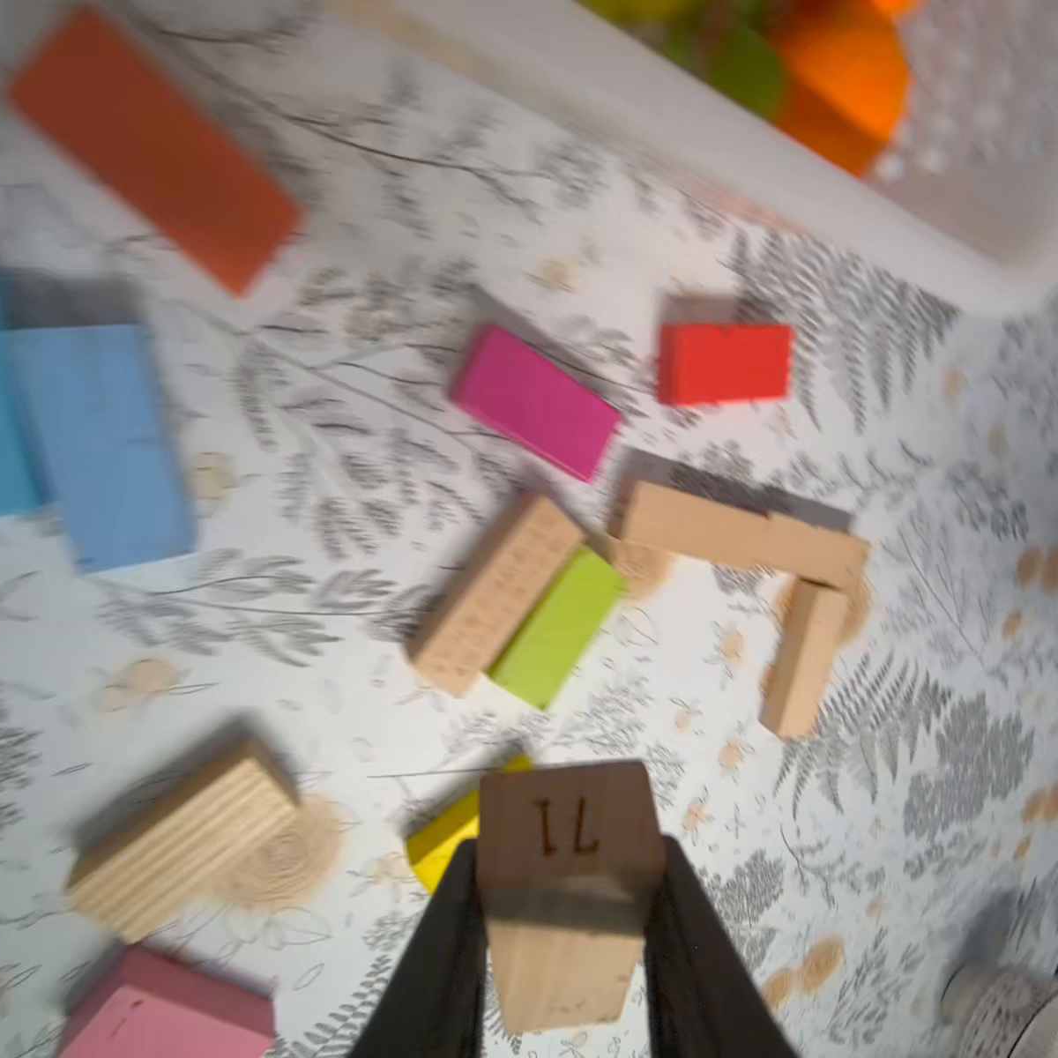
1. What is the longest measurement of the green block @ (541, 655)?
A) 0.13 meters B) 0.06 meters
B)
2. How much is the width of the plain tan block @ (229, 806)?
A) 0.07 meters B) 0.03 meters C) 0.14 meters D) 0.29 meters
B)
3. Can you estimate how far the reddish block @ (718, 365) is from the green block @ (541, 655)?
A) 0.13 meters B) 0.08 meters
A)
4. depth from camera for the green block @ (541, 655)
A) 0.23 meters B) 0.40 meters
A)
